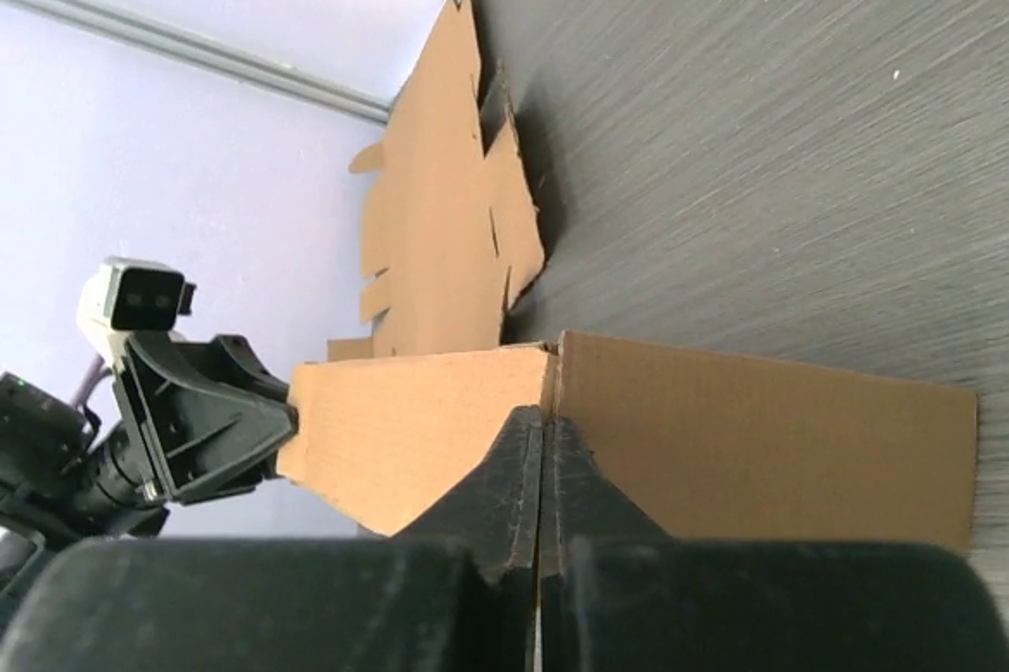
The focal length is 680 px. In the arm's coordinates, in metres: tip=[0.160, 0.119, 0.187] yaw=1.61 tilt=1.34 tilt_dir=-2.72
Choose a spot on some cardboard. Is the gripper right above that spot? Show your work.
Cardboard: at (731, 446)
Going straight down, the gripper lands at: (954, 466)
Gap right in the image ≈ 0.009 m (measured parallel to the ground, though from here the point appears left of the landing spot)
Gap up in the image ≈ -0.001 m
Image right, in the arm's axes = (cos(yaw), sin(yaw)) = (cos(1.61), sin(1.61)) = (-0.039, 0.999)
Image up, in the arm's axes = (-sin(yaw), cos(yaw)) = (-0.999, -0.039)
Move = gap right × image right + gap up × image up = 0.009 × (-0.039, 0.999) + (-0.001) × (-0.999, -0.039) = (0.001, 0.009) m
Target = tip + move = (0.160, 0.119) + (0.001, 0.009) = (0.161, 0.128) m
Length of the move = √(0.001² + 0.009²) = 0.009 m
Lined up (within 0.02 m)? 0.009 < 0.02, so yes
